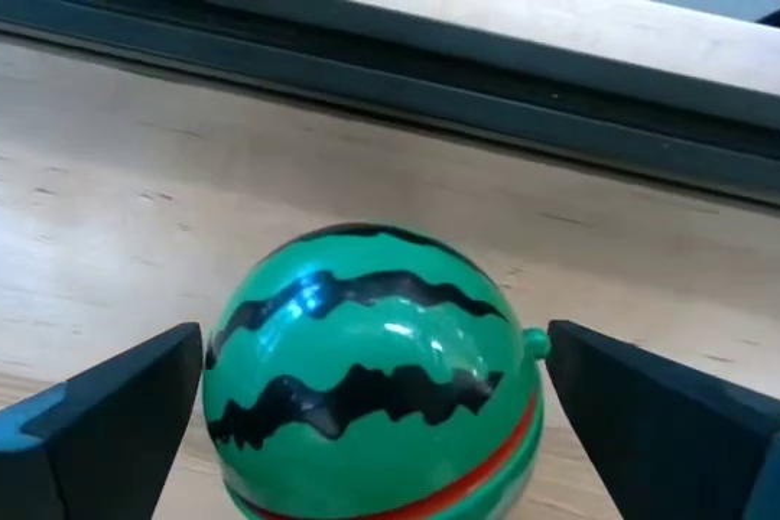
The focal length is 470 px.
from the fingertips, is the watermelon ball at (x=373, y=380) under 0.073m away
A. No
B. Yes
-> B. Yes
